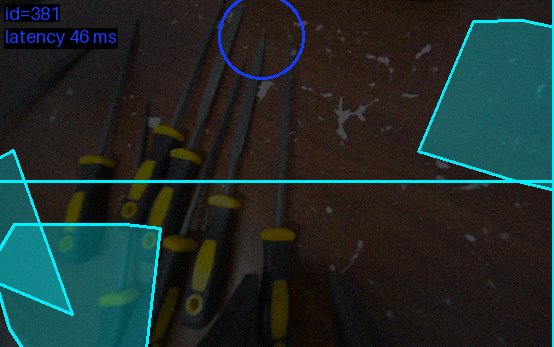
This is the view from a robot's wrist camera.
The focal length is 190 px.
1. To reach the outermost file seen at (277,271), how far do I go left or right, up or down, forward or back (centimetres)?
0.3 cm left, then 0.5 cm up, then 0.3 cm forward
